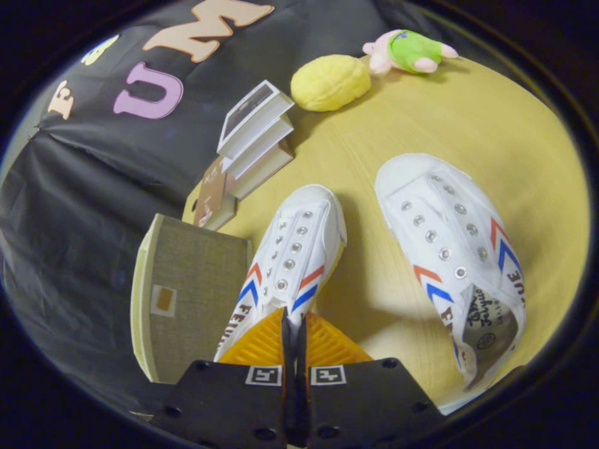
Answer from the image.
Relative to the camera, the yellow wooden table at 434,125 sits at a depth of 19.3 centimetres.
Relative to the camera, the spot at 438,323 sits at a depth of 13.3 centimetres.
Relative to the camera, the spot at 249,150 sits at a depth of 34.9 centimetres.
